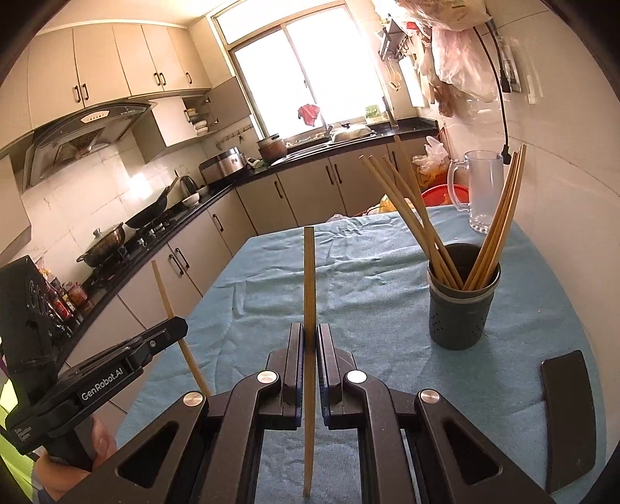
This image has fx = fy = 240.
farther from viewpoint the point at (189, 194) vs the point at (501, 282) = The point at (189, 194)
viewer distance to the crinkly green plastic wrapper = Can't see any crinkly green plastic wrapper
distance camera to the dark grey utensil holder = 18.9 cm
